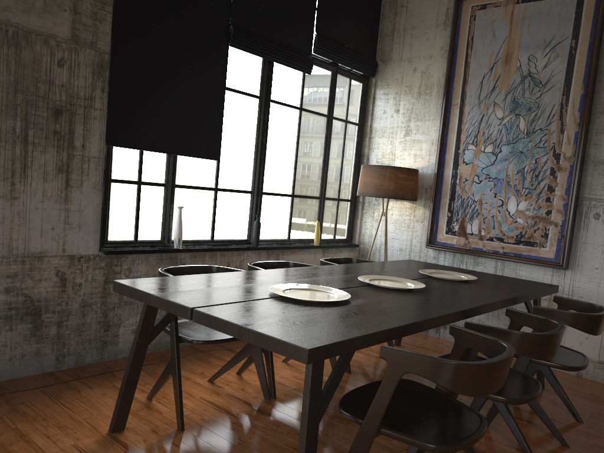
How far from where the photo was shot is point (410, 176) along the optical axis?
626 centimetres

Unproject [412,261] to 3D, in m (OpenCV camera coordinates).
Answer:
(1.24, 0.20, 5.89)

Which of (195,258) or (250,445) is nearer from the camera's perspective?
(250,445)

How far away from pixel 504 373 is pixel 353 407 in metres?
0.75

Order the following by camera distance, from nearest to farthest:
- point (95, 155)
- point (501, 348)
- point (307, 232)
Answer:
point (501, 348) < point (95, 155) < point (307, 232)

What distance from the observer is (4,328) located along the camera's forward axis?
397cm

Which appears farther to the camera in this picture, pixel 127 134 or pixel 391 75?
pixel 391 75

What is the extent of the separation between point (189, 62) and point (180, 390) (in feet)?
9.91

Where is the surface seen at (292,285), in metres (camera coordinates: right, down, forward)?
(-0.07, 0.29, 3.54)

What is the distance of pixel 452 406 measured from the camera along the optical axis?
284 centimetres

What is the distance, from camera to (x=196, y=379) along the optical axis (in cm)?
442

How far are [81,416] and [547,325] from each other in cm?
317

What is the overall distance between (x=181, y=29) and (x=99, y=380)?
10.4 ft

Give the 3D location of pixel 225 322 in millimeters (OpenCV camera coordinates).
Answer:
(-373, 386, 2555)

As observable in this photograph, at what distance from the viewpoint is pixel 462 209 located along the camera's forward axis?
6283 mm

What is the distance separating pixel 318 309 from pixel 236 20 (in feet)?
11.6

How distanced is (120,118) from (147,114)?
0.27 m

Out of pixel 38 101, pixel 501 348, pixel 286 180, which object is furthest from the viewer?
pixel 286 180

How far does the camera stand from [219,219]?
5.53m

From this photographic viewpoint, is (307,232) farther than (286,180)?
Yes

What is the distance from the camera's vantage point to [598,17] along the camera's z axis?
5249 millimetres

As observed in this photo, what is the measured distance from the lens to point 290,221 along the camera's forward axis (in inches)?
250

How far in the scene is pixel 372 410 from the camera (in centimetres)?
244
